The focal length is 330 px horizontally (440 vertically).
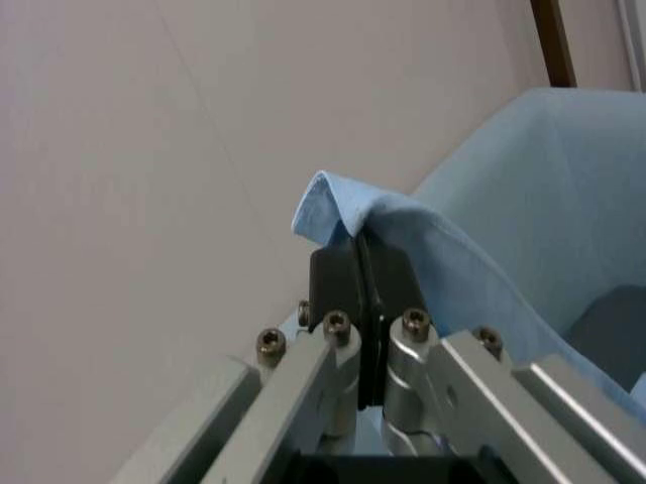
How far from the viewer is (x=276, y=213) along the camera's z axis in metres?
0.570

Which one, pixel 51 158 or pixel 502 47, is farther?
pixel 502 47

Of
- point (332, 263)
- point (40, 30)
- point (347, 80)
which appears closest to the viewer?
point (332, 263)

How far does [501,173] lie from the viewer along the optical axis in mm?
654

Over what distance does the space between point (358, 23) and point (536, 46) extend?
1.681 ft

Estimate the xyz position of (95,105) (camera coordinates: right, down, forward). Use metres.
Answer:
(-0.312, -0.146, 0.448)

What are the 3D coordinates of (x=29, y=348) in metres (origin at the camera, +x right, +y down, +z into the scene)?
(-0.381, 0.102, 0.423)

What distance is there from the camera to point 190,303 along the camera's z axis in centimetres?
50.5

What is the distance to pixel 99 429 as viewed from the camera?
0.460 metres

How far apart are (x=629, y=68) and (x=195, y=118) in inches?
48.88

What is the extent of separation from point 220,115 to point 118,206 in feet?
0.599

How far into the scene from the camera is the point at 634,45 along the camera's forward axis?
3.048 feet

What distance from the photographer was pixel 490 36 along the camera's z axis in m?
0.756

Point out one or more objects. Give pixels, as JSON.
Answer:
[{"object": "blue shirt", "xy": [443, 253]}]

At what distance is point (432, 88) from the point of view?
27.52 inches

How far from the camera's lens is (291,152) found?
57.6 centimetres

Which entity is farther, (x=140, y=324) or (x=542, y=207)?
(x=542, y=207)

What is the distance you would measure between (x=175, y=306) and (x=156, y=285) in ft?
0.114
